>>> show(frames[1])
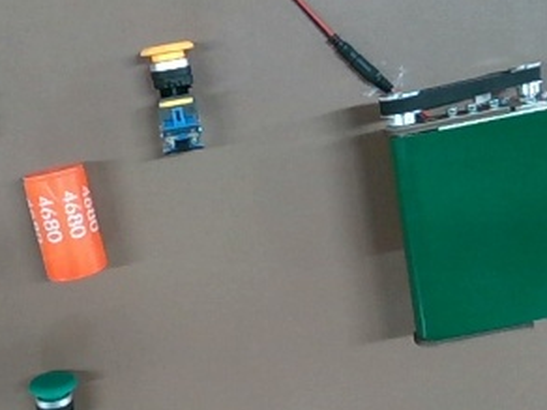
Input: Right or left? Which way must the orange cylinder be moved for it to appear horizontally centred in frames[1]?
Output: right
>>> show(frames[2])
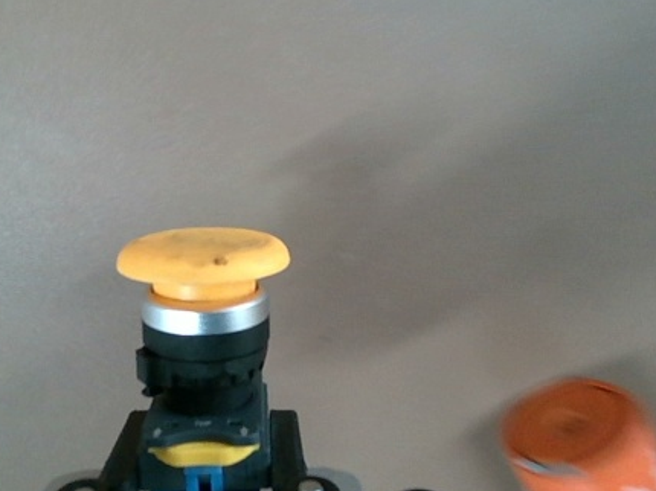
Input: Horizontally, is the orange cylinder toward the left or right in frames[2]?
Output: right
